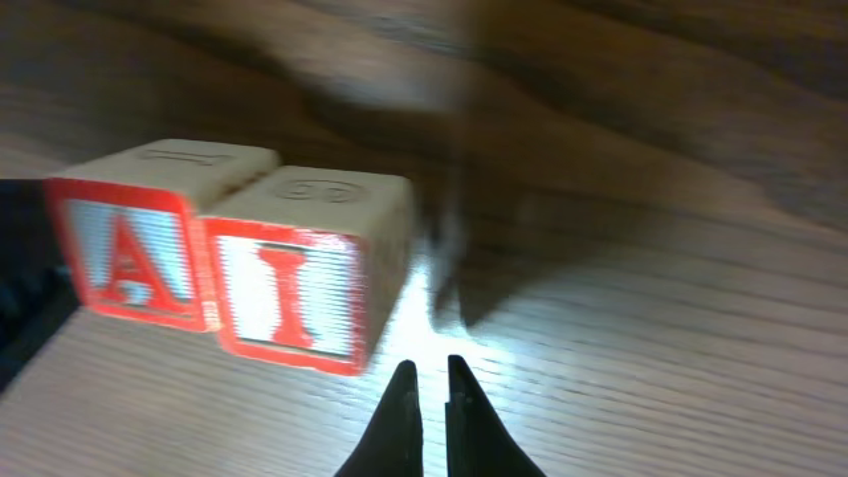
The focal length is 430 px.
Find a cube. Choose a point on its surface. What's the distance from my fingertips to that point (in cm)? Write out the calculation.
Where the fingertips would meet: pixel (418, 394), depth ≈ 9.5 cm
Cube: pixel (310, 232), depth ≈ 6.8 cm
Ahead = object depth - fingertip depth = 6.8 - 9.5 = -2.7 cm
Right of the fingertips ≈ -1.7 cm
Down from the fingertips ≈ -3.5 cm
Straight-line distance = sqrt(ahead^2 + right^2 + down^2) = sqrt((-2.7)^2 + (-1.7)^2 + (-3.5)^2) = 4.7 cm
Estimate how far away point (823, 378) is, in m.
0.092
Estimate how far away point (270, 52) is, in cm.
8.7
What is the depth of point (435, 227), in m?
0.096
